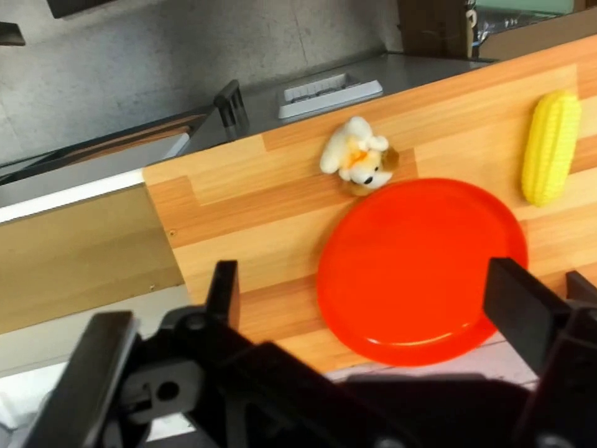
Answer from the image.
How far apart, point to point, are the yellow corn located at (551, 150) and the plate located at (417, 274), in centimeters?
14.8 cm
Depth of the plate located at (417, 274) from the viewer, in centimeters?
41.4 cm
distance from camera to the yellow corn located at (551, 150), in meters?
0.346 m
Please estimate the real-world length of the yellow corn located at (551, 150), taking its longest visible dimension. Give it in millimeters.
90 mm
